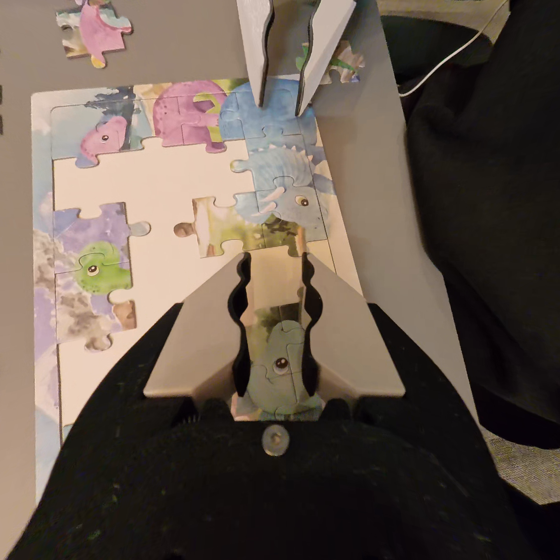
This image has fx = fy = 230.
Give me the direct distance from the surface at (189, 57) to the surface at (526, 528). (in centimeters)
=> ~49.0 cm.
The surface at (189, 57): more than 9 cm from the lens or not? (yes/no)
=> Yes.
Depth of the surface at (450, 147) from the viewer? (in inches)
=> ~6.7 in.
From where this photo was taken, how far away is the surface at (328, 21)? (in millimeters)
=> ~145 mm.
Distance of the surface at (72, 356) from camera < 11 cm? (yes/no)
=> No.
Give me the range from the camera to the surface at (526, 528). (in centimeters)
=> ~19.8 cm.
